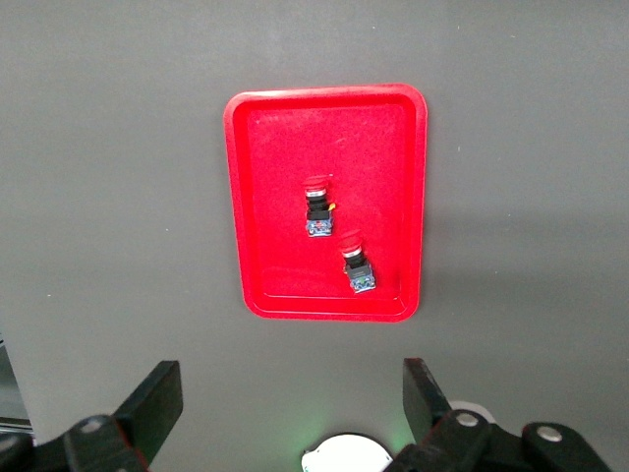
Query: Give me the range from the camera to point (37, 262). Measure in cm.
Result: 65.7 centimeters
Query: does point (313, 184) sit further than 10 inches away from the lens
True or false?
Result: true
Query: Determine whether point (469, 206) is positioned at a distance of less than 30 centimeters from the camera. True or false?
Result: false
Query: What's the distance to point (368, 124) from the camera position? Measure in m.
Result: 0.511 meters
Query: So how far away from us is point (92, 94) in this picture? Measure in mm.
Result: 549 millimeters
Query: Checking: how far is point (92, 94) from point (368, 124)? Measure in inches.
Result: 15.8 inches
